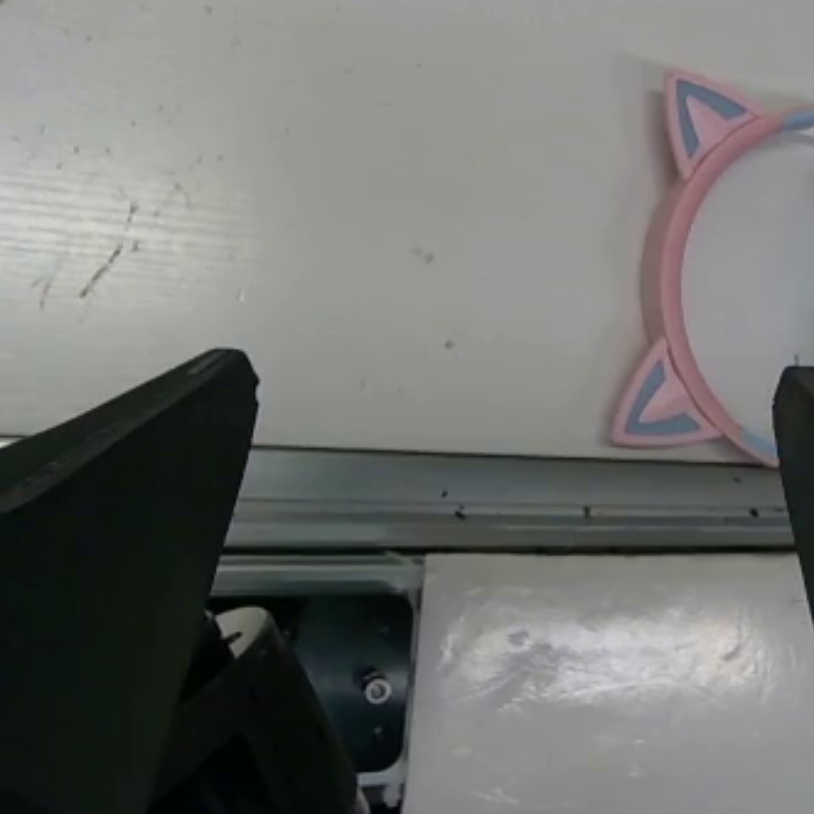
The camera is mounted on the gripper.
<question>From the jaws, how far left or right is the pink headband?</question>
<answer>Right by 0.080 m.</answer>
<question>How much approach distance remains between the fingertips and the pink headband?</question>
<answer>Roughly 0.253 m.</answer>
